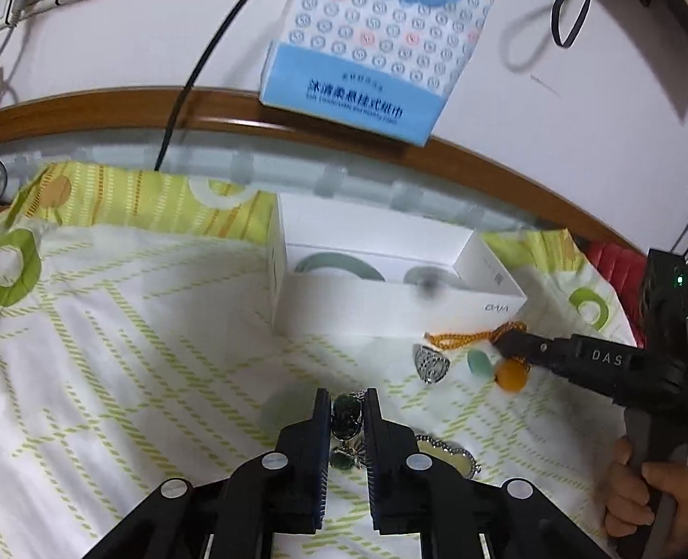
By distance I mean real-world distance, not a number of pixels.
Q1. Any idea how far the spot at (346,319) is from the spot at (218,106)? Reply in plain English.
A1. The distance is about 216 millimeters.

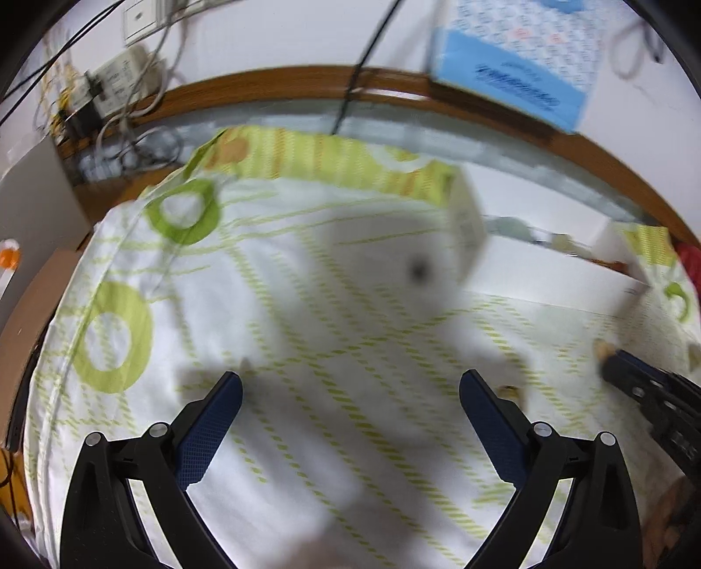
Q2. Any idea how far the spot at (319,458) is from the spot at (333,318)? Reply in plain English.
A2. The distance is about 69 millimeters.

